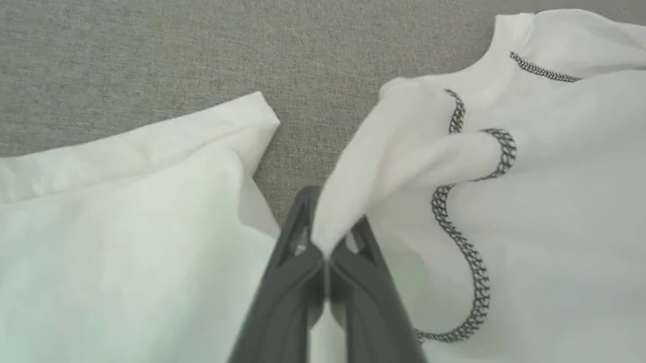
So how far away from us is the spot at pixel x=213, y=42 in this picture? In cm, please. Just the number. 20.7
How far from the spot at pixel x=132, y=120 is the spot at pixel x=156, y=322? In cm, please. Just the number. 8.3
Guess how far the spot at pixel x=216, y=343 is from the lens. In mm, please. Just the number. 140
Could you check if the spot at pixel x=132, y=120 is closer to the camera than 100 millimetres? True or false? False.
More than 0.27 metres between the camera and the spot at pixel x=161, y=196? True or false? False.
